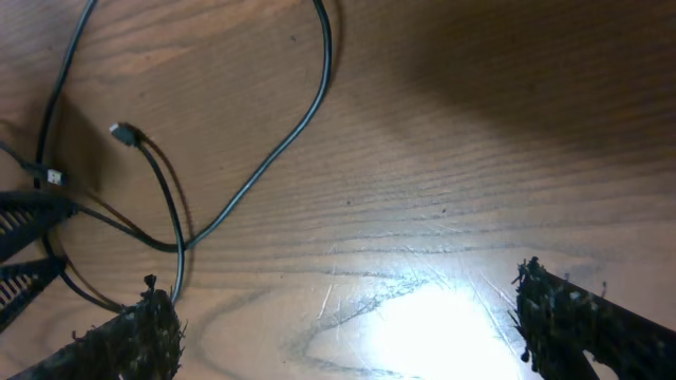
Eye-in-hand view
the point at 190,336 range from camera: 27.5 centimeters
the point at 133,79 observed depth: 27.3 centimeters
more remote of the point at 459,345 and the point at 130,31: the point at 130,31
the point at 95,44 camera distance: 28.6 centimeters
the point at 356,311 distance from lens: 21.9 centimeters
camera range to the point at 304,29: 21.5 centimeters
